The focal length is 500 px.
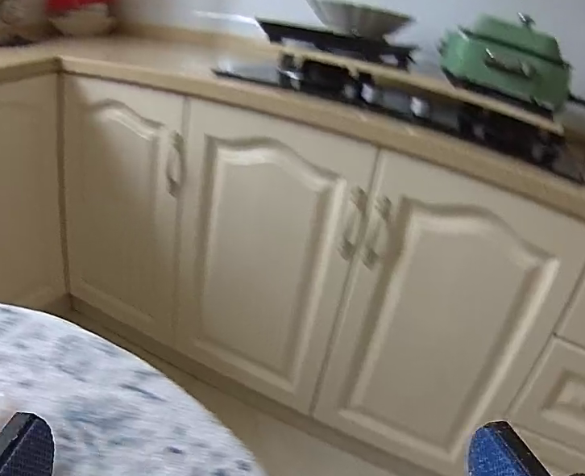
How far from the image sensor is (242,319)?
115.5 cm

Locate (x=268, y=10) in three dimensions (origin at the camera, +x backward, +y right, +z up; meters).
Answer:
(-1.453, -0.064, 0.705)

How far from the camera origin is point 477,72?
0.846m

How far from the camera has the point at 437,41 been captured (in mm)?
1283

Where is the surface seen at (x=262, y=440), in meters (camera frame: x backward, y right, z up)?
(-1.155, -0.069, -0.488)

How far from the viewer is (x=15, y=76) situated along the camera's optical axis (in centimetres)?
97.7

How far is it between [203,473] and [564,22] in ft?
4.396

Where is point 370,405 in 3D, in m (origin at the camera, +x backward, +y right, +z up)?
(-1.090, 0.179, -0.373)

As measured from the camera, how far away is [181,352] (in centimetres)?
129.2

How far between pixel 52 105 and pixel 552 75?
1.093 meters

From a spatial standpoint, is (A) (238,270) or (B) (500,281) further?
(A) (238,270)

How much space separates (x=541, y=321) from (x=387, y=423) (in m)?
0.438

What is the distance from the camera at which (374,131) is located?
0.860 metres

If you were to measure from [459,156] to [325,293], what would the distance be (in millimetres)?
395

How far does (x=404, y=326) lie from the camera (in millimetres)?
981

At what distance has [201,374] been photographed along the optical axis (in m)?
1.295

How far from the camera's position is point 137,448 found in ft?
0.955

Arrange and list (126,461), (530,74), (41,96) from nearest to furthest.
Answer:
(126,461), (530,74), (41,96)

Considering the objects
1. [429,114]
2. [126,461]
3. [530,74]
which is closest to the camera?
[126,461]

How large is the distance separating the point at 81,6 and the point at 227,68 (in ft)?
2.672

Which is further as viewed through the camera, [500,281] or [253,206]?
[253,206]

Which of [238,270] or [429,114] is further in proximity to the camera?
[238,270]

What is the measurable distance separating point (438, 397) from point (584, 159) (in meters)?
0.627
